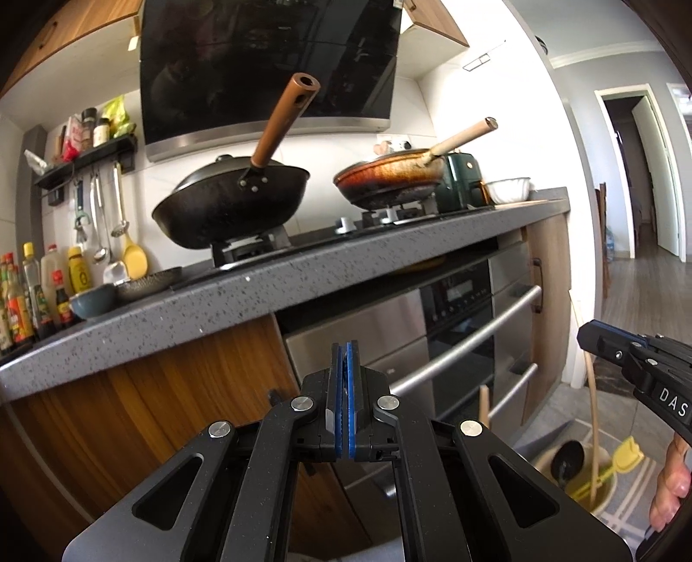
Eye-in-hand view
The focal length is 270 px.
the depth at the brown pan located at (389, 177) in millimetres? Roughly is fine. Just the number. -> 581
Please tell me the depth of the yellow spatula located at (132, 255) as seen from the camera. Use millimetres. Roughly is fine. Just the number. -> 596
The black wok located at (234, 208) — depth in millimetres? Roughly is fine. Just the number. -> 405
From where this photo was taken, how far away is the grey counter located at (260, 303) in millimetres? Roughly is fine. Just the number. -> 247
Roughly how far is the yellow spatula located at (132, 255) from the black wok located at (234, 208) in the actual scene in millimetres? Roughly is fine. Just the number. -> 484
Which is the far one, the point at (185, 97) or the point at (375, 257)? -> point at (185, 97)
